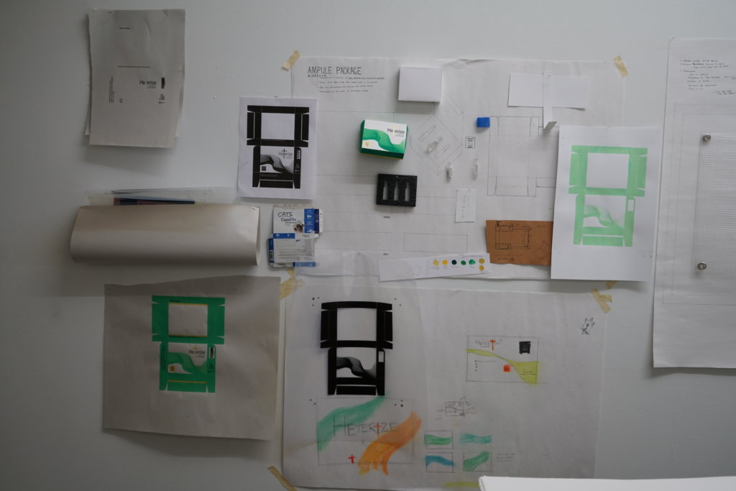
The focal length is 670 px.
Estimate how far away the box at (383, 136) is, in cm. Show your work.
Edges: (359, 135), (406, 142)
Real size ~ 13.0 cm
Size in pixels = sqrt((406 - 359)**2 + (142 - 135)**2) = 48 px
Distance = focal length * real size / size in pixels = 670 * 13.0 / 48 = 181.5 cm
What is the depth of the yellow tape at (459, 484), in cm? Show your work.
Edges: (445, 484), (478, 484)
Real size ~ 9.7 cm
Size in pixels = 478 - 445 = 33 px
Distance = focal length * real size / size in pixels = 670 * 9.7 / 33 = 196.9 cm
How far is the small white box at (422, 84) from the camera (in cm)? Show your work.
Edges: (398, 84), (441, 84)
Real size ~ 12.0 cm
Size in pixels = 441 - 398 = 43 px
Distance = focal length * real size / size in pixels = 670 * 12.0 / 43 = 187.0 cm
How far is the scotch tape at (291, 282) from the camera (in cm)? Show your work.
Edges: (280, 298), (302, 280)
Real size ~ 8.0 cm
Size in pixels = sqrt((302 - 280)**2 + (298 - 280)**2) = 28 px
Distance = focal length * real size / size in pixels = 670 * 8.0 / 28 = 191.4 cm
